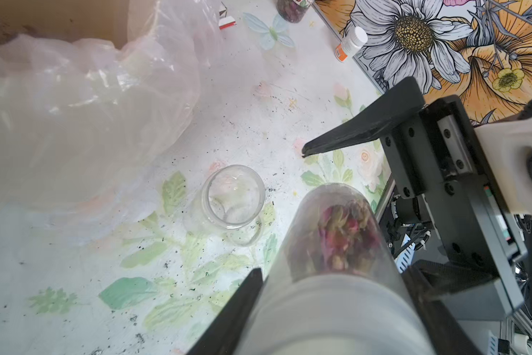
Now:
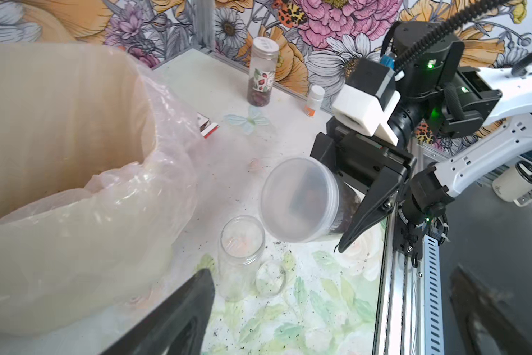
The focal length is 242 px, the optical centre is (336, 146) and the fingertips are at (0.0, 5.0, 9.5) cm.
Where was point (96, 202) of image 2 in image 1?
[15, 97]
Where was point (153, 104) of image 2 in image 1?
out of view
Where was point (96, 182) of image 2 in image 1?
[23, 52]
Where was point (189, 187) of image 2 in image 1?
[187, 109]
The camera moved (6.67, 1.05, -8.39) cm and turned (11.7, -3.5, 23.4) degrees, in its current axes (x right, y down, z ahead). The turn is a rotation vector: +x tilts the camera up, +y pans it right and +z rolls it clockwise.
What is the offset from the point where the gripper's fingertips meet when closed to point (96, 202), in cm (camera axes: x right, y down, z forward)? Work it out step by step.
In image 1: (15, 97)
Lens distortion: small
Without the rotation = (15, 97) rotated by (-11.7, 3.5, -23.4) degrees = (59, 270)
Parallax in y = 270 - 202 = 68 px
Pixels from centre = 270 - 146 = 124 px
Depth = (focal length · move down - pixels from centre · move ahead) / parallax = (242 · 1.05 - 124 · (-8.39)) / 68 = (254.1 - (-1040.36)) / 68 = 1294.46 / 68 = 19.0 cm
Right of the camera ≈ -18.8 cm
Down from the camera ≈ 4.2 cm
Offset = (right, down, depth) - fingertips = (-18.8, 4.2, 19.0) - (0.0, 5.0, 9.5) = (-18.8, -0.8, 9.5) cm
Between the fingers? no
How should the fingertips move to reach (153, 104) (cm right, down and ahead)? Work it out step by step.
In image 1: out of view, so can't triangulate
Depth by eye ≈ 25.5 cm
Right of the camera ≈ -19.2 cm
Down from the camera ≈ -4.1 cm
Offset = (right, down, depth) - fingertips = (-19.2, -4.1, 25.5) - (0.0, 5.0, 9.5) = (-19.2, -9.1, 16.0) cm
Between the fingers? no
